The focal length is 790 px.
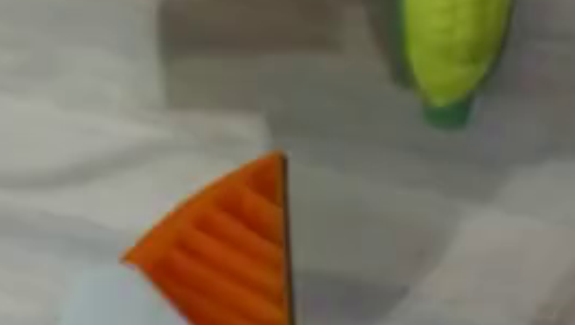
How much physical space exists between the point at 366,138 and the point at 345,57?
3.1 centimetres

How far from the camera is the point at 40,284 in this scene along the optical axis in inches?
12.03

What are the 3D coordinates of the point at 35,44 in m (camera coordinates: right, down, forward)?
(-0.087, -0.041, 0.279)

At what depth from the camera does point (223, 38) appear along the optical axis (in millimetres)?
280

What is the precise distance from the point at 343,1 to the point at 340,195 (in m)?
0.071

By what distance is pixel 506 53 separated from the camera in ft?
0.933

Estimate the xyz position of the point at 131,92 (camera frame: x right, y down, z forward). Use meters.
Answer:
(-0.055, -0.025, 0.285)

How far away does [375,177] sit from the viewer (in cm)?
29.7

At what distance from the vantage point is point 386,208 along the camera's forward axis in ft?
0.987

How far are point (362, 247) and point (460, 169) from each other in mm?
48

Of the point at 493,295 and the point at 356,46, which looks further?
the point at 493,295

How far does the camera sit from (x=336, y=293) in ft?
1.022

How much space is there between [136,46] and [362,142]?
0.088 metres

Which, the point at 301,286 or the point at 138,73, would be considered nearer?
the point at 138,73

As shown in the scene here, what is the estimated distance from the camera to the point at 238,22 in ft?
0.914

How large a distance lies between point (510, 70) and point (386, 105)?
0.046 meters

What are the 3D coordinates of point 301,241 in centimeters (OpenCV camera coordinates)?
(0.6, 3.0, 30.4)

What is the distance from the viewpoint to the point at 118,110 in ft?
0.939

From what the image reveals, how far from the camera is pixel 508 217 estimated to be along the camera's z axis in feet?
0.995

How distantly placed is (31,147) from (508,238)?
183mm

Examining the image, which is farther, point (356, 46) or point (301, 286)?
point (301, 286)
